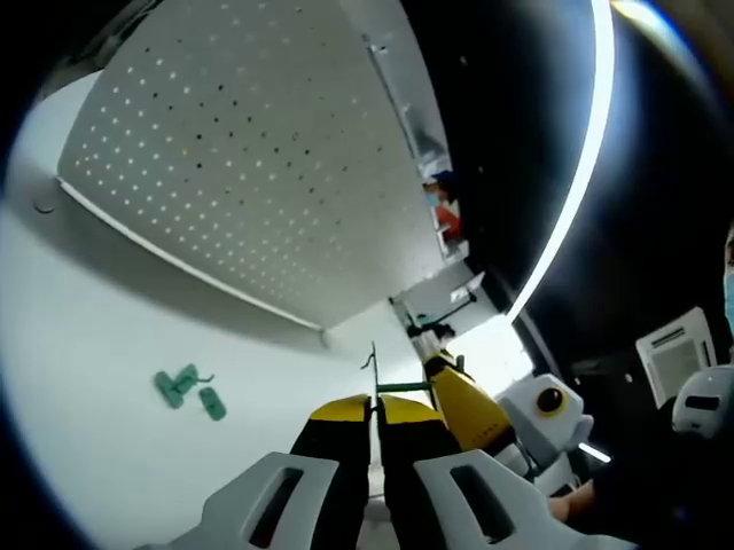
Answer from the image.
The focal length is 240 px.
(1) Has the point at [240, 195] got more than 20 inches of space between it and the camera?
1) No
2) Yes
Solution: 1)
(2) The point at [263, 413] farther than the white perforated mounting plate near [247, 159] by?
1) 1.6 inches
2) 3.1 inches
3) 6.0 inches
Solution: 2)
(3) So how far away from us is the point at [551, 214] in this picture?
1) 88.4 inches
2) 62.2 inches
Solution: 1)
